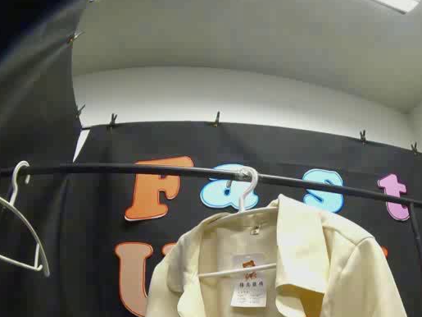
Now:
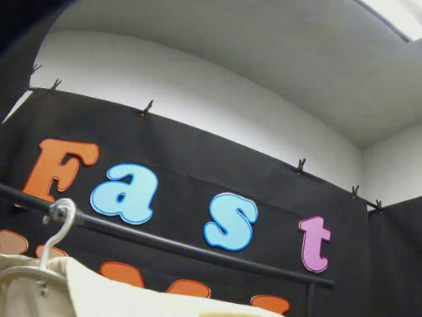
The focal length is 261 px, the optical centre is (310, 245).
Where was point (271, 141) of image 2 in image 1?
[329, 122]
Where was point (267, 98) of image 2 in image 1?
[301, 87]
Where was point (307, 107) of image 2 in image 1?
[341, 85]
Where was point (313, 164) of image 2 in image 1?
[372, 133]
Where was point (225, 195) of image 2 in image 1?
[313, 171]
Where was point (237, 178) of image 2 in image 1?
[315, 157]
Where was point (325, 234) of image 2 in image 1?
[401, 187]
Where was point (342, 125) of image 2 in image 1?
[379, 93]
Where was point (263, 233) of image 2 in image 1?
[351, 196]
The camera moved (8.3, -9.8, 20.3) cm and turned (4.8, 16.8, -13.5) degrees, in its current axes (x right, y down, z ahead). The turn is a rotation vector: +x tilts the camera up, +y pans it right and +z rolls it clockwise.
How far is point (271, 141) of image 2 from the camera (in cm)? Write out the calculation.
Same point in image 1: (329, 122)
Lens distortion: too large to triangulate
Depth ≈ 237.2 cm
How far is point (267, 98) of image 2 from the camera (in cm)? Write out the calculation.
Same point in image 1: (301, 87)
Lens distortion: too large to triangulate
Depth ≈ 236.9 cm
